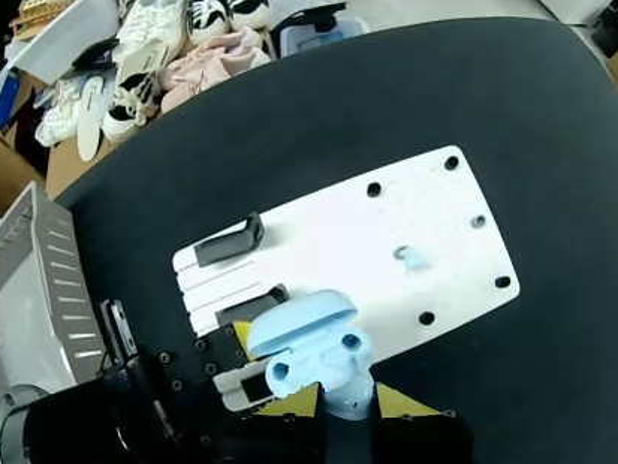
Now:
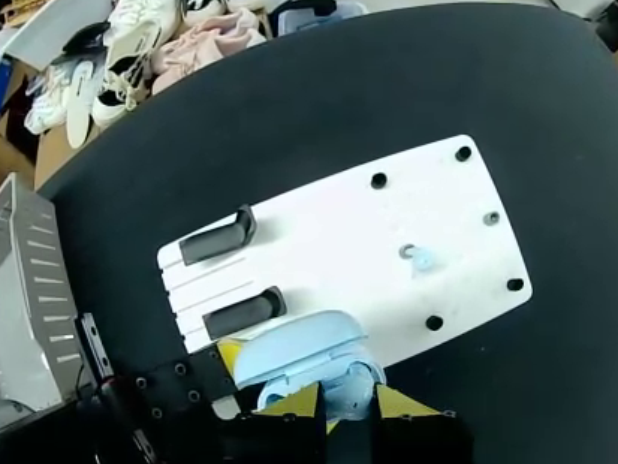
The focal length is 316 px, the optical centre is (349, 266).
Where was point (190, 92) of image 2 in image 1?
[199, 109]
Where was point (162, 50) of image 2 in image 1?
[170, 67]
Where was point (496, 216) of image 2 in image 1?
[482, 219]
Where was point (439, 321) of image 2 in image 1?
[431, 316]
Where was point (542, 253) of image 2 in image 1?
[529, 253]
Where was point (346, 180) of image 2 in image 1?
[345, 189]
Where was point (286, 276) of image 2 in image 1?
[291, 275]
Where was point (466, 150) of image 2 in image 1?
[453, 159]
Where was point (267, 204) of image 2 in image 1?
[274, 212]
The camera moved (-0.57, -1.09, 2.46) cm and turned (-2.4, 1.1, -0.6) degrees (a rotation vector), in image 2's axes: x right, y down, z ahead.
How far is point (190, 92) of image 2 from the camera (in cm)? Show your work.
In image 1: (199, 109)
Lens distortion: too large to triangulate
Depth by eye ≈ 25.9 cm
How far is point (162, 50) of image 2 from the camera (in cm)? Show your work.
In image 1: (170, 67)
Lens distortion: too large to triangulate
Depth by eye ≈ 45.0 cm
